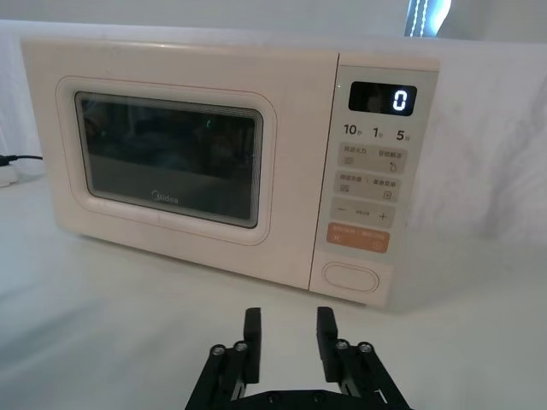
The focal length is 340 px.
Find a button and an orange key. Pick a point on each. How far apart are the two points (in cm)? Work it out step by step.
Button: pixel (350, 277), depth: about 34.1 cm
Orange key: pixel (361, 237), depth: about 32.3 cm
Difference across the image: about 4.3 cm
Depth difference = 34.1 - 32.3 = 1.8 cm
Total distance = sqrt(difference across the image^2 + depth difference^2) = sqrt(4.3^2 + 1.8^2) = 4.7 cm
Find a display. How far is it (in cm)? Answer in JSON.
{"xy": [382, 97], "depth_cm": 27.5}
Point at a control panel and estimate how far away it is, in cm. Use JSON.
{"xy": [372, 183], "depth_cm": 30.2}
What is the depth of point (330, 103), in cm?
28.9
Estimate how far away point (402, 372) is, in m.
0.288
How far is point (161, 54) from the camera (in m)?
0.319
